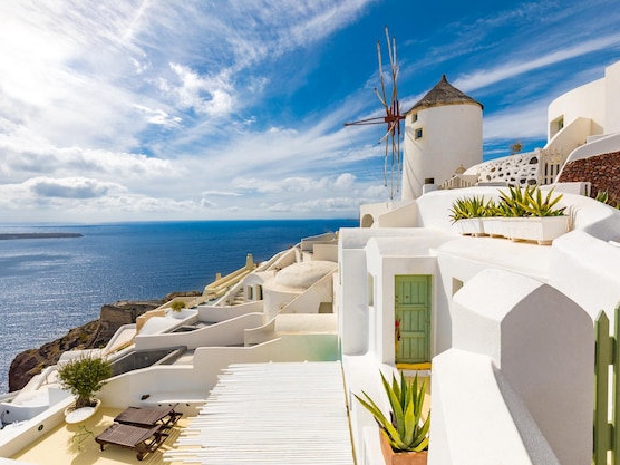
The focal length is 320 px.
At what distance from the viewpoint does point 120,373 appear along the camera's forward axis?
14.9m

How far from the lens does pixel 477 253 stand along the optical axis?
619 centimetres

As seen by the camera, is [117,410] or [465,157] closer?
[117,410]

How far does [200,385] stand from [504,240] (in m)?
11.5

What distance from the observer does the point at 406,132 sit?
23538 mm

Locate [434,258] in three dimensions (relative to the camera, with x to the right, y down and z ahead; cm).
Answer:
(278, 57, 707)

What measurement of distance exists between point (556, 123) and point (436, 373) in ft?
74.3

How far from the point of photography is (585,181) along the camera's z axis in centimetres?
1103

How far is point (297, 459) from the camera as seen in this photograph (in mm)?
6257

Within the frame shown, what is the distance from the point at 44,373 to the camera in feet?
76.0

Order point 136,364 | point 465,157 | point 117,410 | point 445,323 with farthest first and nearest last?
point 465,157 > point 136,364 > point 117,410 > point 445,323

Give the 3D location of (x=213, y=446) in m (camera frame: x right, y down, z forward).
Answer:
(-2.03, 4.51, 6.66)

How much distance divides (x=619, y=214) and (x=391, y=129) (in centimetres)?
2105

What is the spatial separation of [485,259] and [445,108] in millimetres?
18545

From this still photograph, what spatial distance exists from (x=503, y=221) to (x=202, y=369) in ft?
37.2

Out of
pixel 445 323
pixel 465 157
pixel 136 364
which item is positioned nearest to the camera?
pixel 445 323

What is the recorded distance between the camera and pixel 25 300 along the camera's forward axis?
76538 millimetres

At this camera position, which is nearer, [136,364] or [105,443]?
[105,443]

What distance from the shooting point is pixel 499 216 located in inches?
297

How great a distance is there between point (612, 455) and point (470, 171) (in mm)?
18540

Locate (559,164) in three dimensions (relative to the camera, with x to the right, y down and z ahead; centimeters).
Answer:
(1078, -294, 1372)

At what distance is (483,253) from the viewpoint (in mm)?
6100

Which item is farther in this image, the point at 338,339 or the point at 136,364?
the point at 136,364
